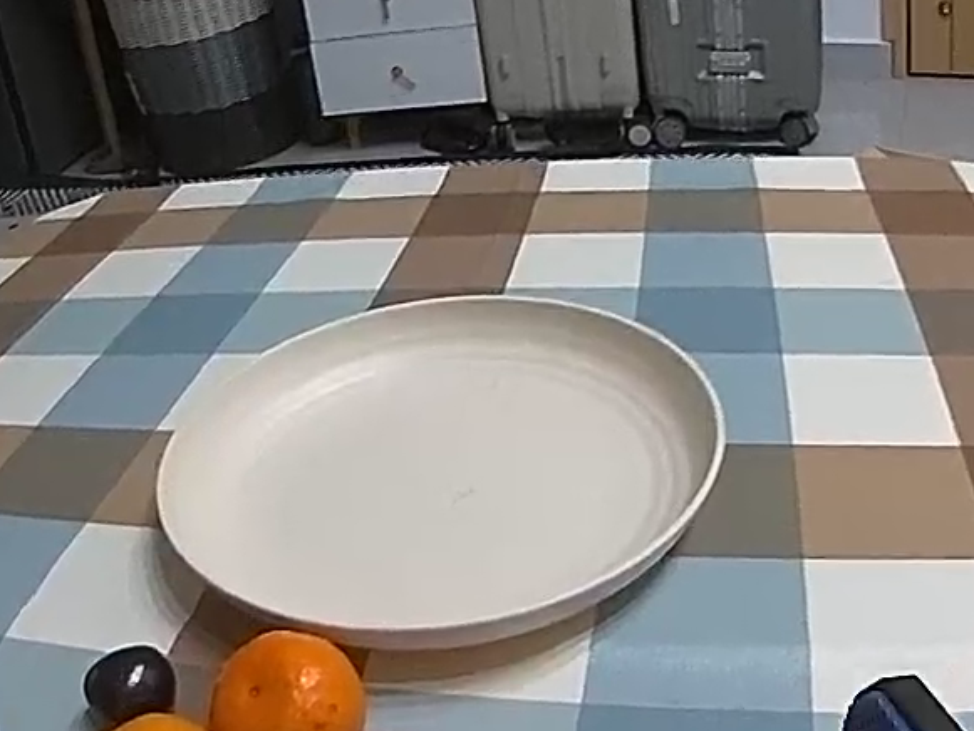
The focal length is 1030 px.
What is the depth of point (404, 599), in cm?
32.0
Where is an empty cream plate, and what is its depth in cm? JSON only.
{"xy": [446, 473], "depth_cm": 37.2}
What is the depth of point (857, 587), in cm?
29.6
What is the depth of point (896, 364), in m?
0.395
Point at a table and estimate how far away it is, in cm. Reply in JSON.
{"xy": [958, 414], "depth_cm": 36.1}
